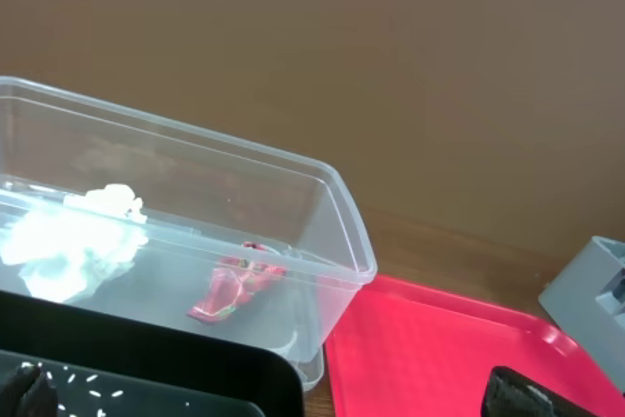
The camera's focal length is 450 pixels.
TCP to the tray seen at (x=421, y=340) along tool axis ... 26.1cm
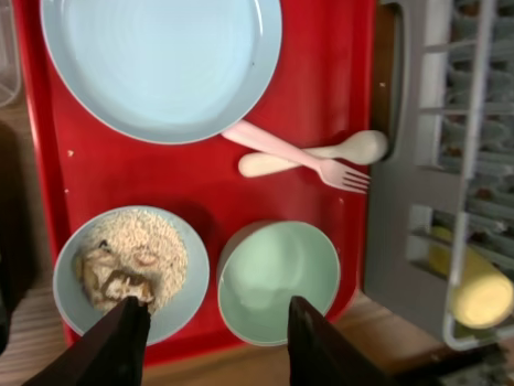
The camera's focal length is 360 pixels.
TCP to the bowl seen at (x=279, y=263) along tool axis ... 22.2cm
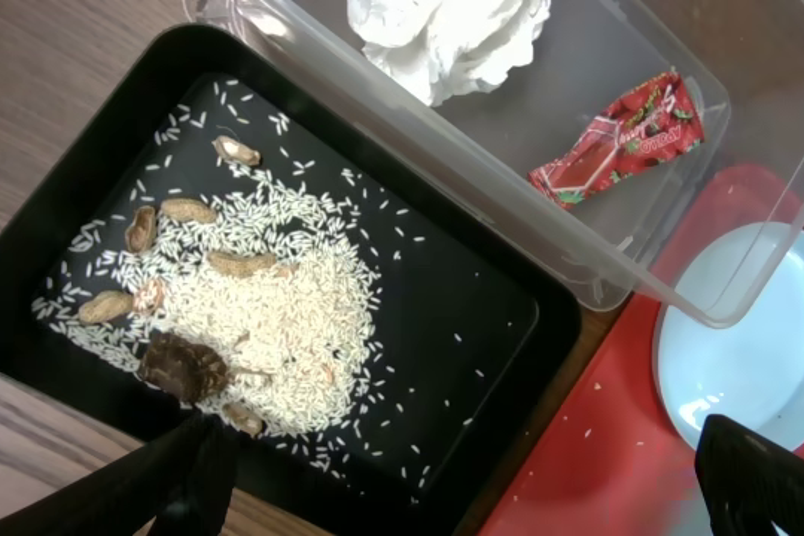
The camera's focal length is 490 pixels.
TCP to the red wrapper seen at (x=646, y=128) along tool axis ... 25.8cm
